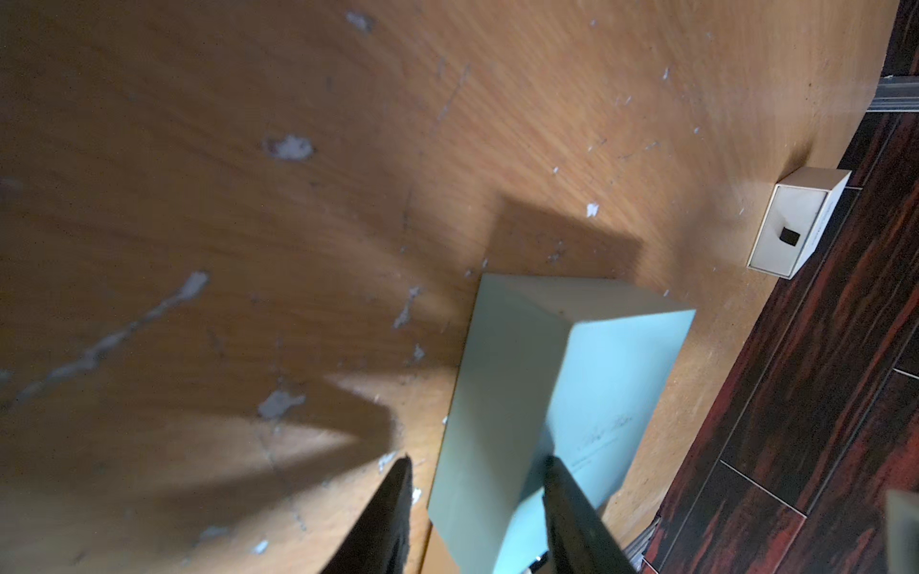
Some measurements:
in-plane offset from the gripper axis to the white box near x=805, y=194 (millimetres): right by 299; up by 30
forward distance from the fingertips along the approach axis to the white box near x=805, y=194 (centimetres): 22.5
